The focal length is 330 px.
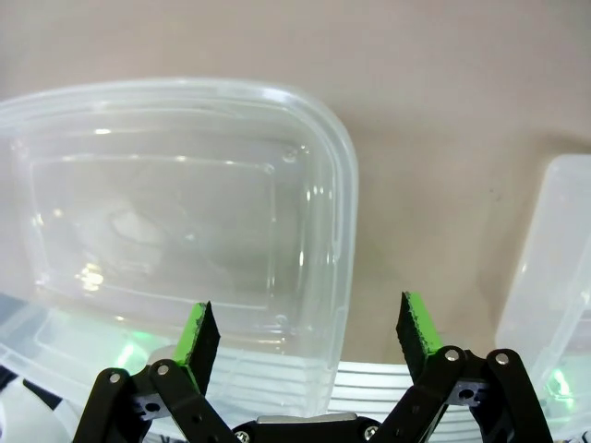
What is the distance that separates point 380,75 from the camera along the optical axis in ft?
0.616

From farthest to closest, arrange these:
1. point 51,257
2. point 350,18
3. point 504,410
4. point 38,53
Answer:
point 51,257 > point 38,53 > point 350,18 > point 504,410

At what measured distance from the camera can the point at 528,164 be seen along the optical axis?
0.192 m

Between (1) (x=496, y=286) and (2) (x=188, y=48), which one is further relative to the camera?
(1) (x=496, y=286)

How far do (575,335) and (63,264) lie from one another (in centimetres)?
50.1

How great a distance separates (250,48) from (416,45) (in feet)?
0.342

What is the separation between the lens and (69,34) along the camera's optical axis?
0.194m

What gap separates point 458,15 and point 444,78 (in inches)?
1.86

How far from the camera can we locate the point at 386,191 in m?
0.212

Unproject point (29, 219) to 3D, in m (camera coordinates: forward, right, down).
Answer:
(0.254, -0.261, -0.009)

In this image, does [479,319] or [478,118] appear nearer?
[478,118]

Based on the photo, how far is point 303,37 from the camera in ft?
0.607

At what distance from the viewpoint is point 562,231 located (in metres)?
0.203

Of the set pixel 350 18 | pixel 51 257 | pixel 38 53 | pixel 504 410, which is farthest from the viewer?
pixel 51 257

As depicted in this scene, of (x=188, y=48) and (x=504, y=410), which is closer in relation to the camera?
(x=504, y=410)

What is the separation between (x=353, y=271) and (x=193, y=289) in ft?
0.407

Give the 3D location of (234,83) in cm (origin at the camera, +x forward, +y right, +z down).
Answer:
(19.9, -4.0, -9.3)

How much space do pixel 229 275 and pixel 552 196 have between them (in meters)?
0.252

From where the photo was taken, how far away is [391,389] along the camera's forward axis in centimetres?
27.0

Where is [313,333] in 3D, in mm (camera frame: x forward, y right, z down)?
(255, 14, 83)

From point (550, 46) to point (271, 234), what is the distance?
0.815 feet

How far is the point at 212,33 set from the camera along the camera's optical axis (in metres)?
0.189

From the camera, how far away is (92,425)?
0.069 metres
